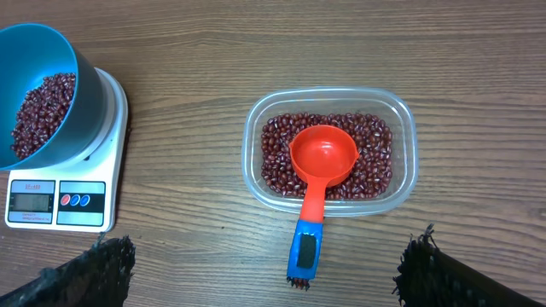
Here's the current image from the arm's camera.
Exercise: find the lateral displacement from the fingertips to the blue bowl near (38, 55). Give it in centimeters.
29.4 left
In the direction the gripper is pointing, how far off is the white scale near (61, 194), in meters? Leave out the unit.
0.225
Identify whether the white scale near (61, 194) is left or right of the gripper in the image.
left
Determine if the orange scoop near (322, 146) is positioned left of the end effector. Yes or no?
No.
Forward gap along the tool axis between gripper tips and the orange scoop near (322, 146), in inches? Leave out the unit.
7.9
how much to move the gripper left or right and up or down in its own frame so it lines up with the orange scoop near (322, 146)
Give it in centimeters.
5.4 right and 4.6 down
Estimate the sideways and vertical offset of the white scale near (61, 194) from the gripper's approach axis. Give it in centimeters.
27.1 left and 12.6 down
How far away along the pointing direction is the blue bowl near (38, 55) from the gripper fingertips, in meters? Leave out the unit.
0.292
